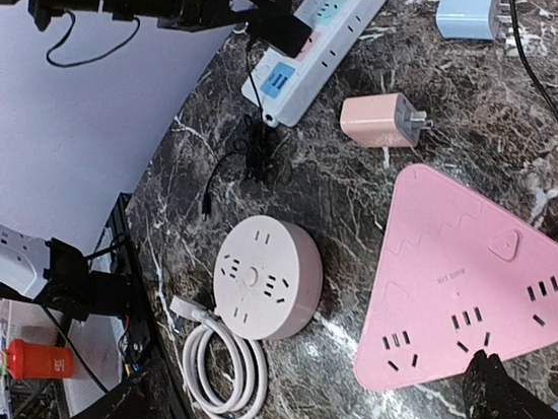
the on-screen vertical direction for getting the long white power strip to the pink adapter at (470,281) is down
Left/right direction to push the long white power strip to the pink plug: right.
The depth of the pink adapter relative to the long white power strip, from the camera's perspective: closer.
The horizontal direction the long white power strip must move in the image to reach the pink adapter is right.
In image terms, the vertical direction the pink plug must move to reach the pink adapter is down.
